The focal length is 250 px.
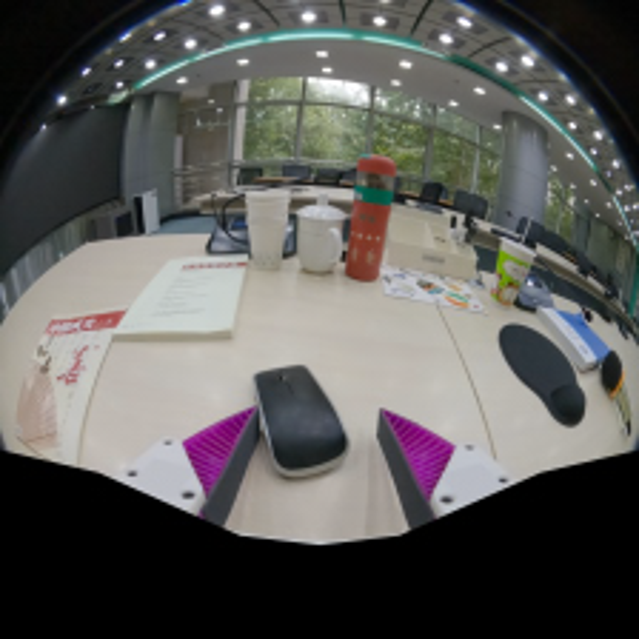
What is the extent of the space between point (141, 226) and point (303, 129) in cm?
356.6

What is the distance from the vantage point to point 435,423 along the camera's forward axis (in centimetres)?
20.5

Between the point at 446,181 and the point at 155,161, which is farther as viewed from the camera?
the point at 446,181

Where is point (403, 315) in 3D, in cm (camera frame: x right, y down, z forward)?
(12.6, -0.5, 36.1)

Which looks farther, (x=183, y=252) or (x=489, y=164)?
(x=489, y=164)

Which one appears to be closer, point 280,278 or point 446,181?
point 280,278

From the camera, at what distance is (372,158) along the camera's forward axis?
32.9 cm

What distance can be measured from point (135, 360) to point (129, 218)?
14.108ft

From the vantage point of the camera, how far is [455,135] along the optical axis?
366.4 centimetres

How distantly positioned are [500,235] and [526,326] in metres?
1.479

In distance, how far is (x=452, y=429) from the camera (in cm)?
19.7

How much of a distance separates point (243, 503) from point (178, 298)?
29.9 centimetres

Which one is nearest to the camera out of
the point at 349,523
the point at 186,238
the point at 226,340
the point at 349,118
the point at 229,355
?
the point at 349,523

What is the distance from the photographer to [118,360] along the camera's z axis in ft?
0.740

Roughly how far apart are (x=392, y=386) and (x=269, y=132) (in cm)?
542.9

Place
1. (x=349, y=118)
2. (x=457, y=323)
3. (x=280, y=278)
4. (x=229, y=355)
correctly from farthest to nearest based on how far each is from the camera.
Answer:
(x=349, y=118) > (x=280, y=278) > (x=457, y=323) > (x=229, y=355)

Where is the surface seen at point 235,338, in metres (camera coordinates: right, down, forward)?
(-0.101, 0.023, 0.288)

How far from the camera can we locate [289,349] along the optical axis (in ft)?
0.917

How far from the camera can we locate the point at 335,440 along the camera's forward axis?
16.2 centimetres

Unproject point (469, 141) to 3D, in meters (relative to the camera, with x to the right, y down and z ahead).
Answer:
(3.350, -3.979, 3.666)

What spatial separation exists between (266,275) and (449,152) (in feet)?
18.945

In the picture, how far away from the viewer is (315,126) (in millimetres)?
3877

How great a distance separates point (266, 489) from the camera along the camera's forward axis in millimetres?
147
